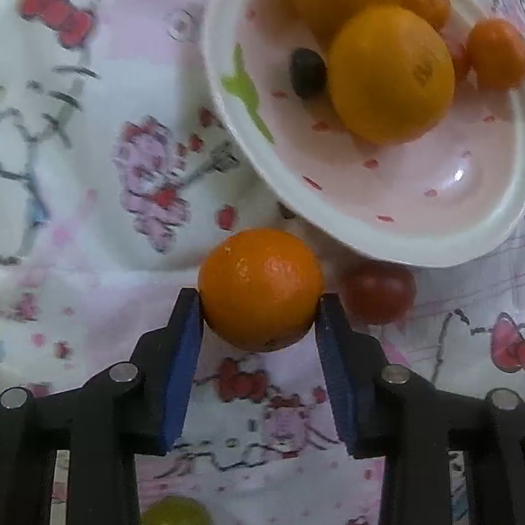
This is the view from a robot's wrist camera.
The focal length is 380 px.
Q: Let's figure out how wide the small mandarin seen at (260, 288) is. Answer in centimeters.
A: 4.0 centimeters.
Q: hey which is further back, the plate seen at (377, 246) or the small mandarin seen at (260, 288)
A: The plate.
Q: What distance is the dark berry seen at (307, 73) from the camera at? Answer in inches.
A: 6.5 inches.
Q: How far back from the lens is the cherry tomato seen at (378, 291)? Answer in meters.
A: 0.147 meters.
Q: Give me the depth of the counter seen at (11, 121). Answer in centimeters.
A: 12.5 centimeters.
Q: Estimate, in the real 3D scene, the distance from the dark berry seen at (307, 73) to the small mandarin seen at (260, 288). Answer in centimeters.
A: 10.5 centimeters.
